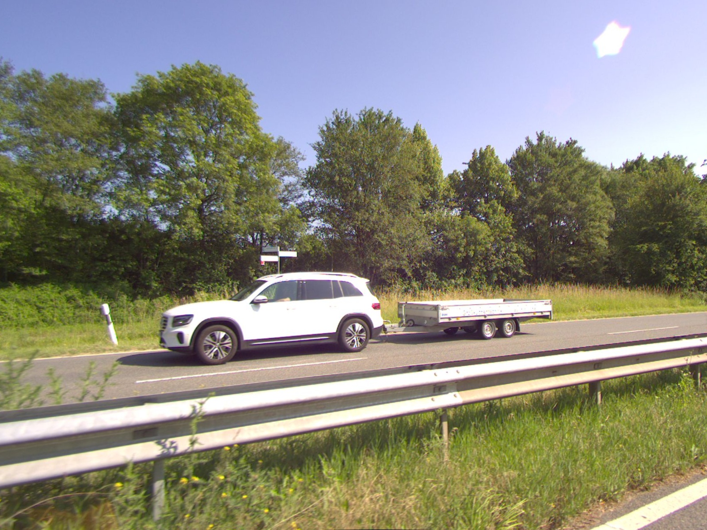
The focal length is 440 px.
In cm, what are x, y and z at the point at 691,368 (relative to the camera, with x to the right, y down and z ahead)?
(422, 124, 516)

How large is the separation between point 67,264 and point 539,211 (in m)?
31.9

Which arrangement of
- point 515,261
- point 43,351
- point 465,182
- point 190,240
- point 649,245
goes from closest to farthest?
point 43,351
point 190,240
point 649,245
point 515,261
point 465,182

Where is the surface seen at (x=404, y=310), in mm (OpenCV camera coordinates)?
(1201, 1012, 9995)

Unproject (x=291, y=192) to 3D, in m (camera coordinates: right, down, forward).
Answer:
(-4.12, -4.70, 29.61)

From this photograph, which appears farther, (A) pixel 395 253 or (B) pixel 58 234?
(A) pixel 395 253

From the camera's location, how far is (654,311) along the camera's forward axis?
65.3 feet

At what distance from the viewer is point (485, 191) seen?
34.3m

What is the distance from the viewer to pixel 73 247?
2203 cm

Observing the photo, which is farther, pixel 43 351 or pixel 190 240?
pixel 190 240

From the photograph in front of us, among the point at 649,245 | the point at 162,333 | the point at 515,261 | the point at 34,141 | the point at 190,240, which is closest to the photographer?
the point at 162,333

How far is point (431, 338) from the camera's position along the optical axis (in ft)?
36.6

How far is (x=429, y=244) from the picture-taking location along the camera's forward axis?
3079cm

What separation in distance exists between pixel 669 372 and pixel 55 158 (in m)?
23.2

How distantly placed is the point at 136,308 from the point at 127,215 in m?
4.64

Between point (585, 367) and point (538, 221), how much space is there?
1278 inches

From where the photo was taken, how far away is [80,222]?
2129 centimetres

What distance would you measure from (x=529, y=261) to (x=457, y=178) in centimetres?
1013

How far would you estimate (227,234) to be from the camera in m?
23.6

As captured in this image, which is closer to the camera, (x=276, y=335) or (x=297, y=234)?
(x=276, y=335)

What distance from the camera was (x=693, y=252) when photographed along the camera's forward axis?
86.3ft

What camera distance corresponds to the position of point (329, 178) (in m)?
26.0

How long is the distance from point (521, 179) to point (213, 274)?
978 inches
